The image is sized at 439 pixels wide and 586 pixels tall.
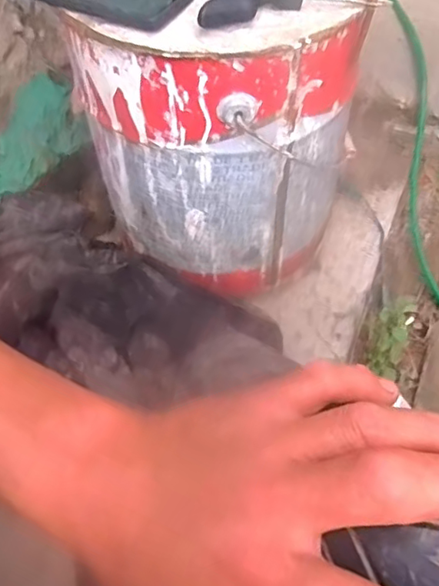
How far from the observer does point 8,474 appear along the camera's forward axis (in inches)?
9.35

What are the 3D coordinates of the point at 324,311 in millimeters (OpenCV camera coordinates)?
(126, 21, 699)

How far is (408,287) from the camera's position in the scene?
71.9 centimetres

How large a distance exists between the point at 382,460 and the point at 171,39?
1.093 feet

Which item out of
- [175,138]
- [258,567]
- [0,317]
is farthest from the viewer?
[0,317]

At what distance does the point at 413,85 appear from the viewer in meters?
0.77

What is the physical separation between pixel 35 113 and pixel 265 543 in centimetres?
79.9

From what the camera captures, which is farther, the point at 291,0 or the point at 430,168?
the point at 430,168

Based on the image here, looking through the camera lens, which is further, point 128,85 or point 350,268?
point 350,268

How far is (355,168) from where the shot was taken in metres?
0.81

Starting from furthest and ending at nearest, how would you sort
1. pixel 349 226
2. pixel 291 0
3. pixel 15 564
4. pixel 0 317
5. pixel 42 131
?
pixel 42 131
pixel 349 226
pixel 0 317
pixel 15 564
pixel 291 0

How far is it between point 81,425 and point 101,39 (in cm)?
30.8

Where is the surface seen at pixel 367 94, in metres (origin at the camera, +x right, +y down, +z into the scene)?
(0.207, -0.279, 0.793)

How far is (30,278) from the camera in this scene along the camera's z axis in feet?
2.34

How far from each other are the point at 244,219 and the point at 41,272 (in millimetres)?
273

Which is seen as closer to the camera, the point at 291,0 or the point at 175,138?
the point at 291,0

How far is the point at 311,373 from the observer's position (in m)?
0.25

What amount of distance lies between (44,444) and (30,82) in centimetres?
77.1

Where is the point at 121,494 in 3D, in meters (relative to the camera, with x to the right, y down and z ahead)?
(-0.039, 0.079, 0.232)

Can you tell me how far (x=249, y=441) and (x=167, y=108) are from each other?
0.31 m

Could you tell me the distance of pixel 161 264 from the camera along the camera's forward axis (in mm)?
659

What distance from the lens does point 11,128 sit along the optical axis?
33.33 inches

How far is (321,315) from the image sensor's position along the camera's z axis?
696mm
